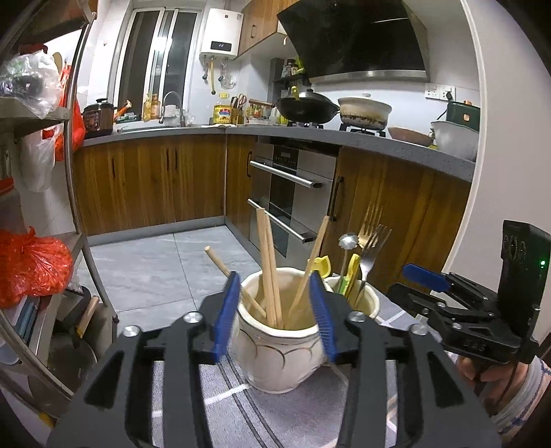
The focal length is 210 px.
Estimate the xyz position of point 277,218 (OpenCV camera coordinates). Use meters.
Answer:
(0.023, -0.035, 0.989)

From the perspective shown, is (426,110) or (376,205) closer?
(376,205)

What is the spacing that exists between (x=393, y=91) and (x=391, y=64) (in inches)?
6.54

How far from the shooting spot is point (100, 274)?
958 millimetres

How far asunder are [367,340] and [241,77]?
7.258 ft

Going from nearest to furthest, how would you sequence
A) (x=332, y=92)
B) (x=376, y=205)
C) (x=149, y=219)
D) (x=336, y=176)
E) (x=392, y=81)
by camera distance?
(x=376, y=205) → (x=336, y=176) → (x=392, y=81) → (x=332, y=92) → (x=149, y=219)

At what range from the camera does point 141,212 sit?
131.3 centimetres

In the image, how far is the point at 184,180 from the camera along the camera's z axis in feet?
4.592

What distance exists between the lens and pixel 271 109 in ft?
5.432

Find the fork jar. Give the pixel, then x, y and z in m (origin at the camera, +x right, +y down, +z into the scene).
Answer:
(364, 299), at (0.113, 0.090, 0.232)

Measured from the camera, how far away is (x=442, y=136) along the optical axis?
0.390 meters

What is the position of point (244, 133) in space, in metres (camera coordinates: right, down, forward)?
(-0.163, -0.530, 1.122)

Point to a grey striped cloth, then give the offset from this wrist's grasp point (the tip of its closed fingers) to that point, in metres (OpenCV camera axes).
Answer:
(220, 389), offset (-0.060, 0.153, 0.055)

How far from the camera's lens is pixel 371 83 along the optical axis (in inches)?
36.92

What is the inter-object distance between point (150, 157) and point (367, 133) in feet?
4.273

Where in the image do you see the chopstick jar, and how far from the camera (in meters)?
(275, 358), 0.142 meters

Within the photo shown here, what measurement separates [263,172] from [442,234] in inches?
33.55

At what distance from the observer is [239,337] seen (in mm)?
161

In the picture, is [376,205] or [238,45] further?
[238,45]

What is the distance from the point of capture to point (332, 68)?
1.042 m
